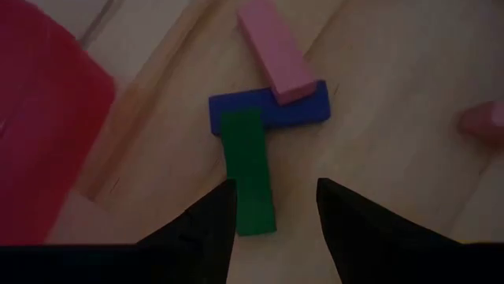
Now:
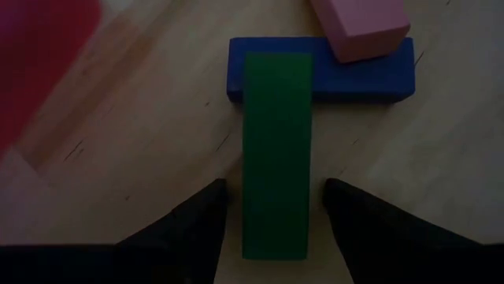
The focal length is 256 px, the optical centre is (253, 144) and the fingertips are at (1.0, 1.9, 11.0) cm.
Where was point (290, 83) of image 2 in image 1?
[248, 126]
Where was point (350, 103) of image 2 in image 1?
[294, 125]
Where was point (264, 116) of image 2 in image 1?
[236, 148]
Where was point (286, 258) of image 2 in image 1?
[262, 230]
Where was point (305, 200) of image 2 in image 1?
[268, 194]
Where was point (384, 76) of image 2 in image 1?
[310, 109]
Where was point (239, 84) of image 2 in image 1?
[218, 129]
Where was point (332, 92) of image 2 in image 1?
[278, 124]
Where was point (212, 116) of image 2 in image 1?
[205, 147]
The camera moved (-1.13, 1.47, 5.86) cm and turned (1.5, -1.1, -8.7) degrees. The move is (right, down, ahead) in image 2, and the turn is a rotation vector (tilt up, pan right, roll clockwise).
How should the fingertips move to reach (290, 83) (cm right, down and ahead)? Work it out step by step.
Match in image 1: (248, 126)
Lens distortion: small
With the camera's turn undone = (248, 126) rotated by (-1.5, 1.1, 8.7) degrees = (255, 133)
Parallax in y = 133 - 83 = 50 px
Pixels from centre = 133 - 144 = -11 px
Depth = (focal length * move down - pixels from centre * move ahead) / parallax = (256 * 1.47 - (-11) * 5.86) / 50 = (376.32 - (-64.46)) / 50 = 440.78 / 50 = 8.8 cm
Right of the camera = (x - centre x) * depth / focal length = (290 - 253) * 8.8 / 256 = 1.3 cm
Down from the camera = (y - centre y) * depth / focal length = (83 - 144) * 8.8 / 256 = -2.1 cm
From the fingertips = (right, down, depth) - fingertips = (1.3, -2.1, 8.8) - (1.0, 1.9, 11.0) = (0.3, -4.0, -2.2) cm
Between the fingers? no
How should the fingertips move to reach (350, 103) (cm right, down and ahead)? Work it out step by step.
Match in image 1: (294, 125)
Lens distortion: small
With the camera's turn undone = (294, 125) rotated by (-1.5, 1.1, 8.7) degrees = (301, 138)
Parallax in x = 301 - 350 = -49 px
Pixels from centre = 301 - 253 = 48 px
Depth = (focal length * move right - pixels from centre * move ahead) / parallax = (256 * (-1.13) - 48 * 5.86) / (-49) = (-289.28 - 281.28) / (-49) = -570.56 / (-49) = 11.6 cm
Right of the camera = (x - centre x) * depth / focal length = (350 - 253) * 11.6 / 256 = 4.4 cm
Down from the camera = (y - centre y) * depth / focal length = (103 - 144) * 11.6 / 256 = -1.9 cm
From the fingertips = (right, down, depth) - fingertips = (4.4, -1.9, 11.6) - (1.0, 1.9, 11.0) = (3.4, -3.8, 0.6) cm
Between the fingers? no
